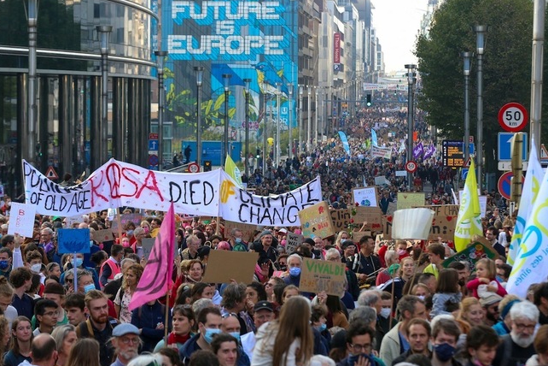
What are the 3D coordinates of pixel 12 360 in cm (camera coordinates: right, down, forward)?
(-182, 123, 940)

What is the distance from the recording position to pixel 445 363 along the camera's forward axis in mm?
8506

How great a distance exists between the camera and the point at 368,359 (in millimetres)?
8409

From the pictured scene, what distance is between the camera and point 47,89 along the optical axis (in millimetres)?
48693

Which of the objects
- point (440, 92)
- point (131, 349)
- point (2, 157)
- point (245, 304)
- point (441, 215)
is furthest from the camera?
point (440, 92)

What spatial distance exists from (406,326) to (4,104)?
37420 millimetres

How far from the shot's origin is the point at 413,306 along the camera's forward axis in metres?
9.83

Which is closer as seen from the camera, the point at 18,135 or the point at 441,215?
the point at 441,215

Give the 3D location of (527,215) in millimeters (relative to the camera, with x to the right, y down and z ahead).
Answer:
(2296, 298, 12292)

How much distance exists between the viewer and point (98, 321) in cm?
1028

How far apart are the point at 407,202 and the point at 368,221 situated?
9.07 ft

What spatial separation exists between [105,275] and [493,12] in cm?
4771

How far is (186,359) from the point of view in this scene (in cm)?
937

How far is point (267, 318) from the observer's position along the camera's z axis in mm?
9787

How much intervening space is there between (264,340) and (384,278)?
6645 mm

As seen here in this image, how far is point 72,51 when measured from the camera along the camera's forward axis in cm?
4833

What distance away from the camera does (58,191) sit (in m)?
19.7

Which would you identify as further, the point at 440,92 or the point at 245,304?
the point at 440,92

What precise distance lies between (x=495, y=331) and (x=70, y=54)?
132 feet

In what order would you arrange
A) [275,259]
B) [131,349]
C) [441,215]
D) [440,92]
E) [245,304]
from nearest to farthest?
[131,349]
[245,304]
[275,259]
[441,215]
[440,92]

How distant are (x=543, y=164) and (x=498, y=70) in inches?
867

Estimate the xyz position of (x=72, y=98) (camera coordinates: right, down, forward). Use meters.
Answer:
(-7.59, -3.18, 51.04)

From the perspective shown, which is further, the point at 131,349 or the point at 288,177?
the point at 288,177
